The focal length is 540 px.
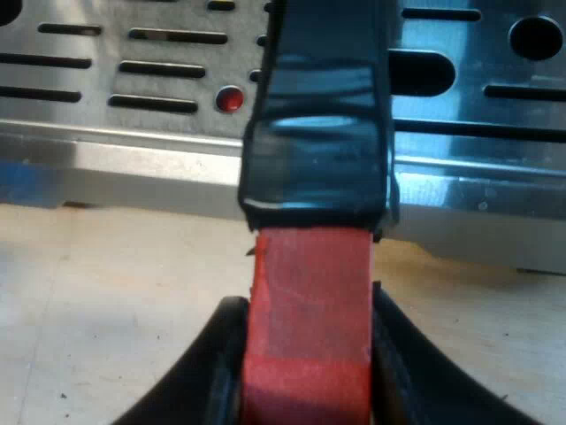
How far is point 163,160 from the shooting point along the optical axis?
0.209 meters

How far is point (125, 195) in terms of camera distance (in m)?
0.225

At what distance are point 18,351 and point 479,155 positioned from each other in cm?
21.6

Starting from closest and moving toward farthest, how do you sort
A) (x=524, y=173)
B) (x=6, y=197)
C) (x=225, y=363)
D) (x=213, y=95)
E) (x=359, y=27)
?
(x=225, y=363) < (x=359, y=27) < (x=524, y=173) < (x=213, y=95) < (x=6, y=197)

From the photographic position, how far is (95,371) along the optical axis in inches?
9.49

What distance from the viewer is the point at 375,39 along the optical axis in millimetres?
102

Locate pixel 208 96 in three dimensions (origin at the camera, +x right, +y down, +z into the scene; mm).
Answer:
(-33, -49, 214)

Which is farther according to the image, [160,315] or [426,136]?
[160,315]

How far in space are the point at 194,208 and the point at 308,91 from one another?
0.138 m

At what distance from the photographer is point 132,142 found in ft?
0.697

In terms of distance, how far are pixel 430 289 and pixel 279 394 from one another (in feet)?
0.523

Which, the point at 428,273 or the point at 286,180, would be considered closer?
the point at 286,180

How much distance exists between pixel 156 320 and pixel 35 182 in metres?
0.078

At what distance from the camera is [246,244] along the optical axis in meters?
0.251

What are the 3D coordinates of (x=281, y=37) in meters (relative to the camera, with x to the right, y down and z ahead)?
(-0.002, -0.034, 0.101)

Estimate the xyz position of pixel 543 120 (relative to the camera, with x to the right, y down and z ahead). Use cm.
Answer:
(8.8, -3.5, 19.0)

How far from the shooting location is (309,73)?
0.320 feet

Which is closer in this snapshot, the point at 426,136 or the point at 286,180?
the point at 286,180

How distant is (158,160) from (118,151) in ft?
0.056

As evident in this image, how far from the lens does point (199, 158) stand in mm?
207

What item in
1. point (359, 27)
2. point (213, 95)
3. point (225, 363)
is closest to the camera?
point (225, 363)

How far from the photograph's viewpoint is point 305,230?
94 millimetres
